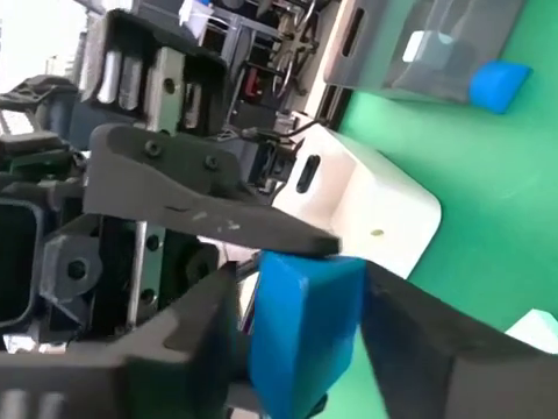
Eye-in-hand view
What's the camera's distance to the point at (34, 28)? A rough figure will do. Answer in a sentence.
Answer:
It's roughly 325 centimeters from the lens.
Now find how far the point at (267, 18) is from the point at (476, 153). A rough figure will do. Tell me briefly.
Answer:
Looks like 353 centimeters.
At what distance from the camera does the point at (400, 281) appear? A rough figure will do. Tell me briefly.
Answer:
Around 9 centimeters.
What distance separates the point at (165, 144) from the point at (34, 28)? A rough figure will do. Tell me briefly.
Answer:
Somewhere around 414 centimeters.
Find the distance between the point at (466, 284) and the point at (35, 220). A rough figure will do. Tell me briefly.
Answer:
Somewhere around 30 centimeters.
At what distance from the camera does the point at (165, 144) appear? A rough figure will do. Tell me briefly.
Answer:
Somewhere near 13 centimeters.
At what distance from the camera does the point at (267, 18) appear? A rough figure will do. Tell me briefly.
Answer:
Estimated at 342 centimeters.
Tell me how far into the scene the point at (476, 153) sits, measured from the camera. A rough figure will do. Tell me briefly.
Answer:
Around 33 centimeters.
